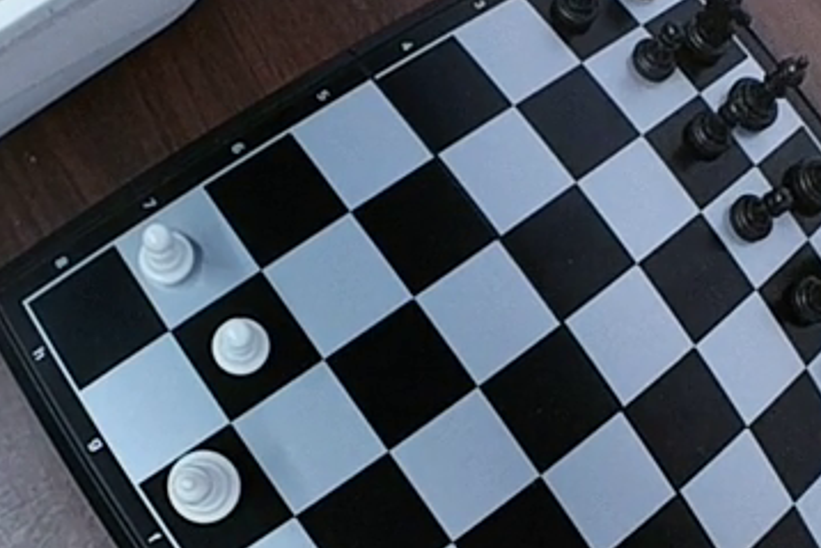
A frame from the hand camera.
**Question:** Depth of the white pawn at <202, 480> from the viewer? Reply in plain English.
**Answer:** From the viewpoint of this photo, the white pawn at <202, 480> is 8.1 in away.

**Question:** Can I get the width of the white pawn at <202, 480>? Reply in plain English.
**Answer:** From the image, the width of the white pawn at <202, 480> is estimated at 0.8 in.

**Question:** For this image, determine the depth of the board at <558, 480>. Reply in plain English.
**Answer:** The board at <558, 480> is at a depth of 8.3 in.

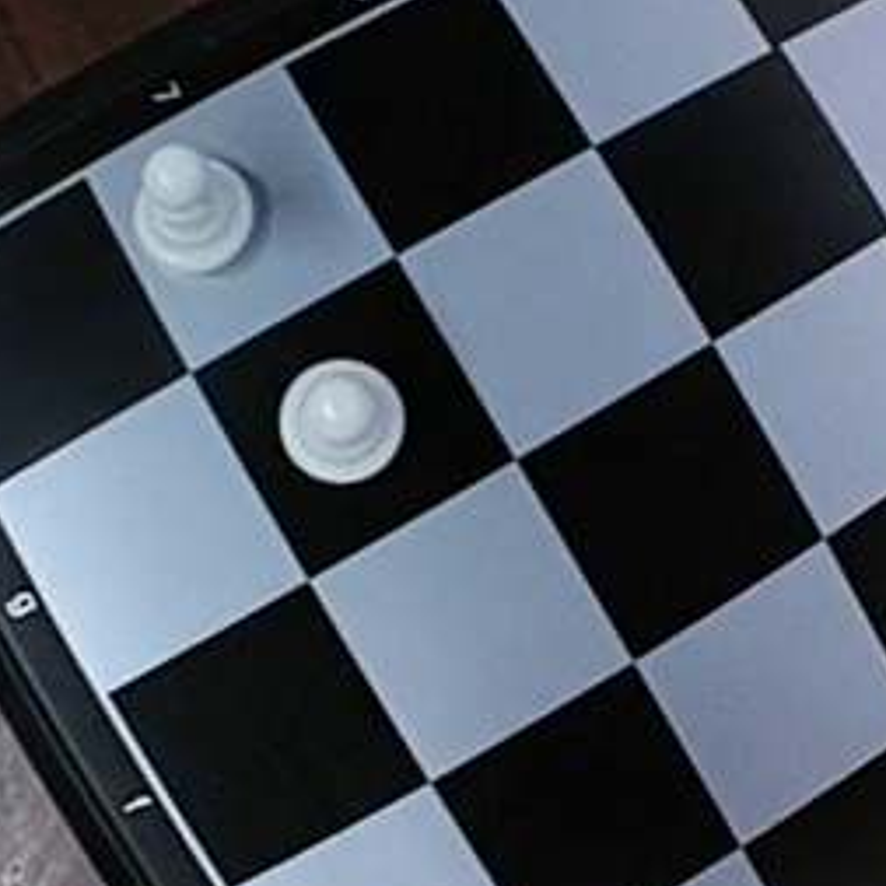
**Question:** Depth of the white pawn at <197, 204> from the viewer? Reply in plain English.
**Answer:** From the viewpoint of this photo, the white pawn at <197, 204> is 5.8 in away.

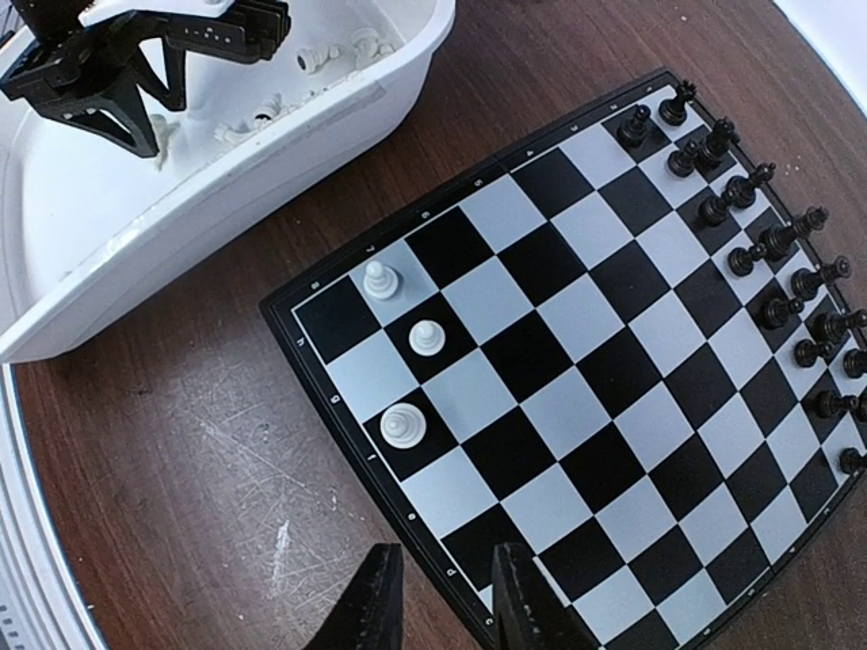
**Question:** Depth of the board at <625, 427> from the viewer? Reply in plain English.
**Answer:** From the viewpoint of this photo, the board at <625, 427> is 7.7 in away.

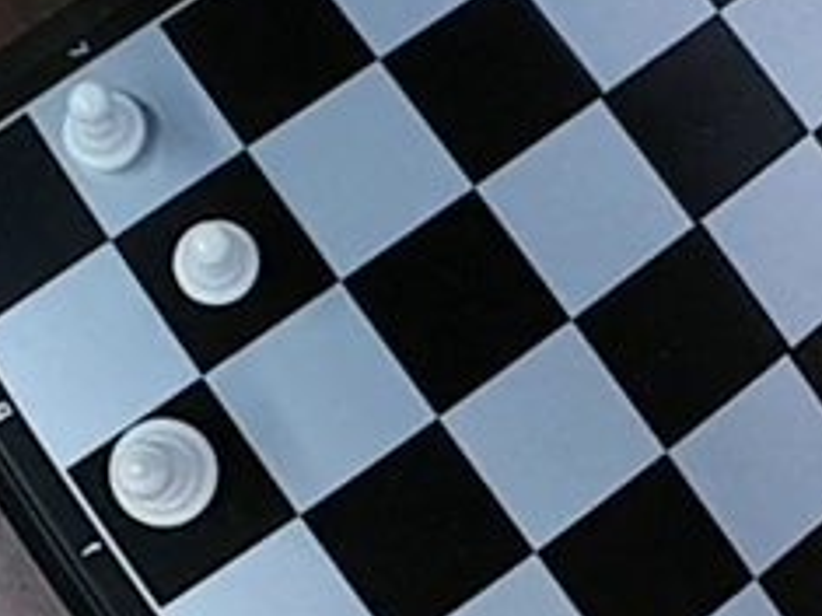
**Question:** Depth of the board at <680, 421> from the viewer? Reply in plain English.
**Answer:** From the viewpoint of this photo, the board at <680, 421> is 8.6 in away.

